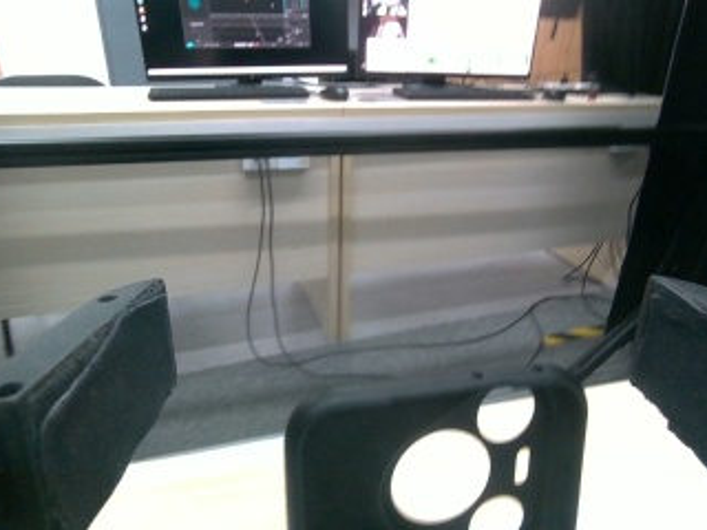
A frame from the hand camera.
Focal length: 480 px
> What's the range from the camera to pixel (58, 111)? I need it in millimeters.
It's 1065 mm away.
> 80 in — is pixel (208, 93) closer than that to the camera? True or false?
true
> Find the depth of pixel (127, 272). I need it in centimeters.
124.2 cm from the camera.
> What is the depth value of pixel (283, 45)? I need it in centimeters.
It's 144.6 cm away.
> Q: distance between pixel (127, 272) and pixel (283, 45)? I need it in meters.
roughly 0.808 m
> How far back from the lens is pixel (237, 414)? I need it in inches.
Roughly 51.5 in.
